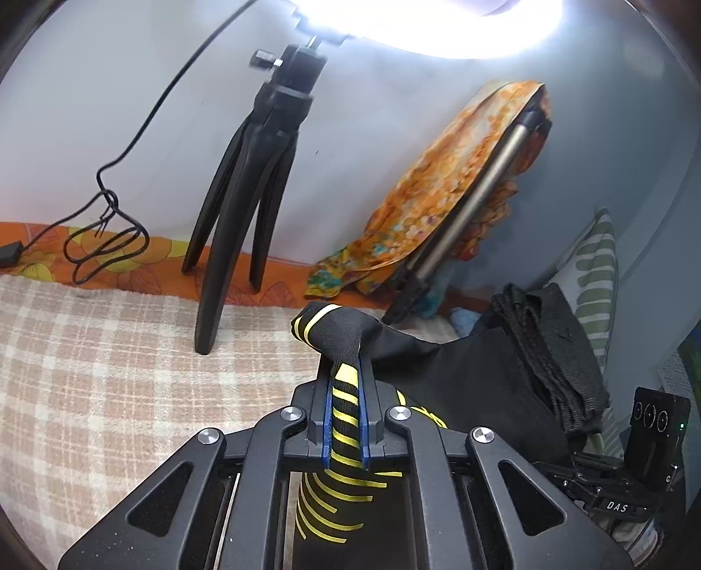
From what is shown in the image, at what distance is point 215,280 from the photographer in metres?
0.152

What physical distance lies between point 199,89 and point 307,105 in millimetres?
118

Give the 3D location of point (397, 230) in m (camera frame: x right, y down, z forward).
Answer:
(0.052, -0.061, 0.265)

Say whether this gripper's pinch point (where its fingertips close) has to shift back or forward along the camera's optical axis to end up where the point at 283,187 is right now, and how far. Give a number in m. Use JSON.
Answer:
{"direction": "forward", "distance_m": 0.035}

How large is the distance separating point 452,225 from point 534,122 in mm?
139

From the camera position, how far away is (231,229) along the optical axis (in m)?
0.138

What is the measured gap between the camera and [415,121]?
20.9cm

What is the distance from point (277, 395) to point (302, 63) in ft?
0.687

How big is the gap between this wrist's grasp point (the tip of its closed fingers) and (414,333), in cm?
19.7

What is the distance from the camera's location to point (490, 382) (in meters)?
0.195

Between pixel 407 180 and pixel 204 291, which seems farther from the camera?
pixel 407 180

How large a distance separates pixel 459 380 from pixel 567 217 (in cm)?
48.2

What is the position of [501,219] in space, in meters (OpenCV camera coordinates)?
(0.171, -0.079, 0.254)

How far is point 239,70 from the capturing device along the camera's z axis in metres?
0.146

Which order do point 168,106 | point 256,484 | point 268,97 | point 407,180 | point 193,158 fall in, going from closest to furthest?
1. point 256,484
2. point 268,97
3. point 168,106
4. point 193,158
5. point 407,180

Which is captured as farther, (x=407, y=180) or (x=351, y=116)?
(x=407, y=180)

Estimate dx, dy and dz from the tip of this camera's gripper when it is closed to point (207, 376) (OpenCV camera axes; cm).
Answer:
(-9.7, 2.5, 3.5)

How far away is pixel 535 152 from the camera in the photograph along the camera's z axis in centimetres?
20.0

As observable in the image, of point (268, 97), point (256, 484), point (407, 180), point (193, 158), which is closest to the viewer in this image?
point (256, 484)

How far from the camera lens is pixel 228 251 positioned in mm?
145

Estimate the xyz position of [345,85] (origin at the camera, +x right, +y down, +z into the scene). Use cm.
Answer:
(0.0, -16.6, 17.2)

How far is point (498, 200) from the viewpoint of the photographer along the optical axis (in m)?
0.235

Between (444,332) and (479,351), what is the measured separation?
14.1 cm

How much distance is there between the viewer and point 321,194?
0.812 feet

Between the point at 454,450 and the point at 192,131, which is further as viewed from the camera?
the point at 192,131

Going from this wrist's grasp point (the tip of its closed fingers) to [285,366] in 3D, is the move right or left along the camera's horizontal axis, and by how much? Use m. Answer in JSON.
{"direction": "left", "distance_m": 0.048}

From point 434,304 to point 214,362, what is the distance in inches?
10.61
